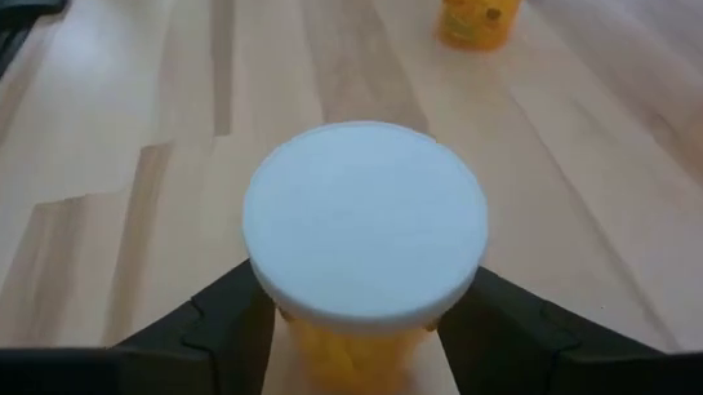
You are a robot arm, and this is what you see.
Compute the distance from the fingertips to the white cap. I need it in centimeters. 4.0
